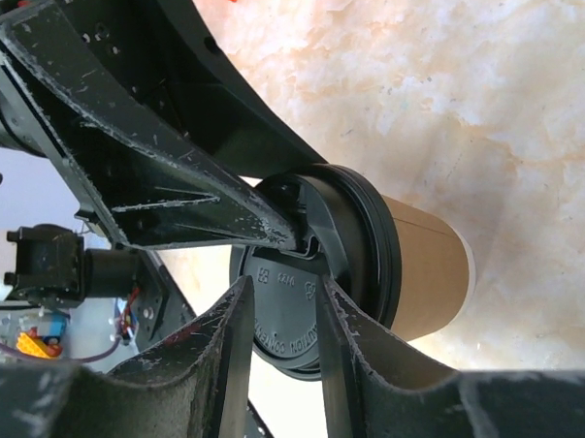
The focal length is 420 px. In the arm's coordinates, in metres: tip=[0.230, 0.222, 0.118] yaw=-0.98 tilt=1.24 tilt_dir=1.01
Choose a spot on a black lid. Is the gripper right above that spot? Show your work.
Black lid: pixel (324, 195)
Spot straight below the gripper: (449, 290)
Offset right in the image ~ 0.010 m, after correcting for the viewing angle (in raw pixels, the point is left of the landing spot)
Offset up in the image ~ 0.032 m
Image right, in the arm's axes = (cos(yaw), sin(yaw)) = (cos(-0.98), sin(-0.98)) = (0.557, -0.830)
Image up, in the arm's axes = (-sin(yaw), cos(yaw)) = (0.830, 0.557)
Move = offset right * image right + offset up * image up = 0.010 * (0.557, -0.830) + 0.032 * (0.830, 0.557) = (0.032, 0.010) m
Goal = tip + move = (0.230, 0.222) + (0.032, 0.010) = (0.262, 0.232) m
Distance to move = sqrt(0.032**2 + 0.010**2) = 0.034 m
Lined up (within 0.02 m)? 0.034 >= 0.02, so no
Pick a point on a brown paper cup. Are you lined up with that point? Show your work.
Brown paper cup: pixel (436, 253)
Spot straight below the gripper: (449, 290)
Offset right in the image ~ 0.019 m, after correcting for the viewing angle (in raw pixels, the point is left of the landing spot)
Offset up in the image ~ 0.015 m
Image right, in the arm's axes = (cos(yaw), sin(yaw)) = (cos(-0.98), sin(-0.98)) = (0.557, -0.830)
Image up, in the arm's axes = (-sin(yaw), cos(yaw)) = (0.830, 0.557)
Move = offset right * image right + offset up * image up = 0.019 * (0.557, -0.830) + 0.015 * (0.830, 0.557) = (0.023, -0.007) m
Goal = tip + move = (0.230, 0.222) + (0.023, -0.007) = (0.253, 0.215) m
Distance to move = sqrt(0.023**2 + (-0.007)**2) = 0.024 m
Lined up (within 0.02 m)? 0.024 >= 0.02, so no
